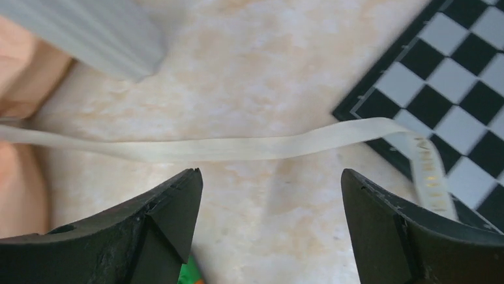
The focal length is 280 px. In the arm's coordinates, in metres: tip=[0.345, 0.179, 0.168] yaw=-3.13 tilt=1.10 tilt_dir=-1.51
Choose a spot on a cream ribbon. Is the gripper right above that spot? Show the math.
Cream ribbon: at (342, 134)
Going straight down, the gripper lands at: (285, 189)
Error right in the picture ≈ 0.062 m
Error up in the picture ≈ 0.057 m
Picture right, in the arm's axes = (cos(yaw), sin(yaw)) = (cos(-3.13), sin(-3.13)) = (-1.000, -0.012)
Picture up, in the arm's axes = (-sin(yaw), cos(yaw)) = (0.012, -1.000)
Move = error right × picture right + error up × picture up = 0.062 × (-1.000, -0.012) + 0.057 × (0.012, -1.000) = (-0.061, -0.058) m
New position = tip + move = (0.345, 0.179) + (-0.061, -0.058) = (0.284, 0.121) m
Distance to move = √((-0.061)² + (-0.058)²) = 0.084 m
Lined up (within 0.02 m)? 0.084 ≥ 0.02, so no
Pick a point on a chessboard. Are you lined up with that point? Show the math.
Chessboard: at (459, 80)
Going straight down, the gripper lands at: (285, 189)
Error right in the picture ≈ 0.176 m
Error up in the picture ≈ 0.104 m
Picture right, in the arm's axes = (cos(yaw), sin(yaw)) = (cos(-3.13), sin(-3.13)) = (-1.000, -0.012)
Picture up, in the arm's axes = (-sin(yaw), cos(yaw)) = (0.012, -1.000)
Move = error right × picture right + error up × picture up = 0.176 × (-1.000, -0.012) + 0.104 × (0.012, -1.000) = (-0.175, -0.106) m
New position = tip + move = (0.345, 0.179) + (-0.175, -0.106) = (0.170, 0.073) m
Distance to move = √((-0.175)² + (-0.106)²) = 0.205 m
Lined up (within 0.02 m)? 0.205 ≥ 0.02, so no
